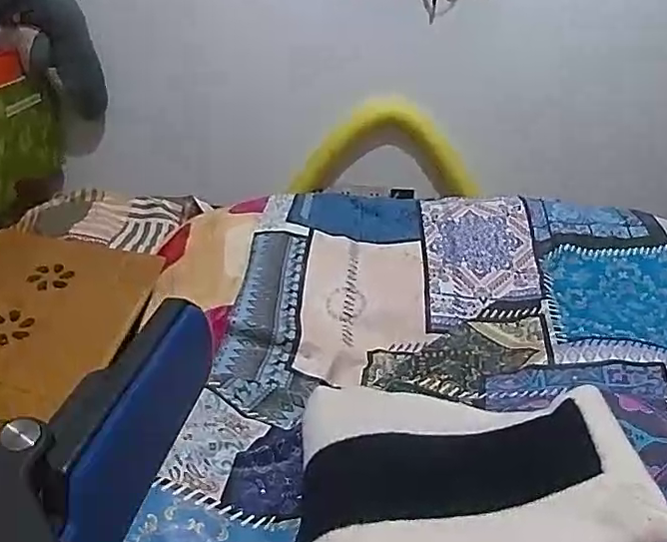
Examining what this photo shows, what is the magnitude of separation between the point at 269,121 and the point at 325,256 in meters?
0.94

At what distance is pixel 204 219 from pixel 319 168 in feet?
2.62

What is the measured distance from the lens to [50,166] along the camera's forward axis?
5.596 feet

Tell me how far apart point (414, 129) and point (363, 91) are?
0.586ft

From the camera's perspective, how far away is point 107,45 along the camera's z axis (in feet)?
5.46

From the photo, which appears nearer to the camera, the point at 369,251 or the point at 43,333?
the point at 43,333

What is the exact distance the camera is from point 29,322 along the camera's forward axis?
78.0cm

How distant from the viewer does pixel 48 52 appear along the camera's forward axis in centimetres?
151.4

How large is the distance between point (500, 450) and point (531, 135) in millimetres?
1434

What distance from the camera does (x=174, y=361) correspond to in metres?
0.11

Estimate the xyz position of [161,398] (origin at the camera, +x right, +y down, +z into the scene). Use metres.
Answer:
(-0.032, 0.024, 0.108)

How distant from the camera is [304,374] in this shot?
723 millimetres

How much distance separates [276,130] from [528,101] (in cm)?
73.3

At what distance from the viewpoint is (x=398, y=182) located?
1768 millimetres

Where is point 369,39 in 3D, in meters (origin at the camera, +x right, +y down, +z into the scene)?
(0.089, -0.626, 1.586)

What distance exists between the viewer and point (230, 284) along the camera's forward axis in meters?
0.83

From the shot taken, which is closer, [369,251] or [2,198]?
[369,251]

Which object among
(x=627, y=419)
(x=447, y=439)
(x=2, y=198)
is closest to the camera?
(x=447, y=439)

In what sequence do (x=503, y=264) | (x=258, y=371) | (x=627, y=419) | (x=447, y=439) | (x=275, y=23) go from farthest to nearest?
(x=275, y=23) > (x=503, y=264) > (x=258, y=371) > (x=627, y=419) > (x=447, y=439)

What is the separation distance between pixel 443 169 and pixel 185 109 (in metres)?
0.78

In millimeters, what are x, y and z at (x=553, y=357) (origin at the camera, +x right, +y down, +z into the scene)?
(236, 103, 646)

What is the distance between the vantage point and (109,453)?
90 mm
